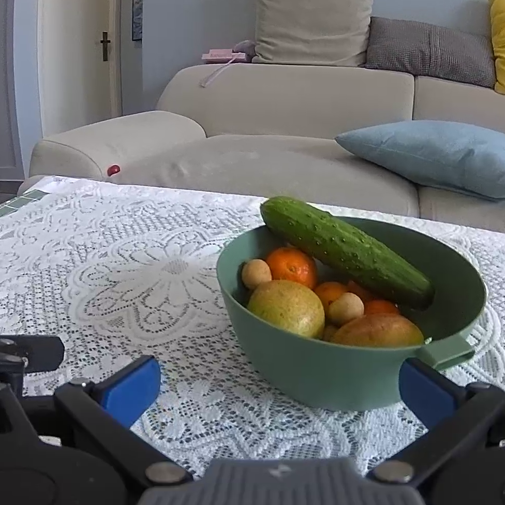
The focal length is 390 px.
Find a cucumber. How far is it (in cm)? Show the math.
Location: (343, 242)
Endpoints: (265, 201), (432, 299)
Apparent size = √((432 − 265)² + (299 − 201)²) = 194 px
True size ≈ 15.9 cm
Depth = focal length × true size ÷ apparent size = 390 × 15.9 ÷ 194 = 32.0 cm
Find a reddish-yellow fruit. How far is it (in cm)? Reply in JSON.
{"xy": [377, 330], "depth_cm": 24.6}
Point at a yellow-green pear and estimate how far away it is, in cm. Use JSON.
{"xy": [286, 308], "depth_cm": 26.7}
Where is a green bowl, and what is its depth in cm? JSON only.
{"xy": [338, 364], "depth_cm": 20.2}
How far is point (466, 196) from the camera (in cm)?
72.2
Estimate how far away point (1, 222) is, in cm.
55.9
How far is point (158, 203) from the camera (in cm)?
63.9
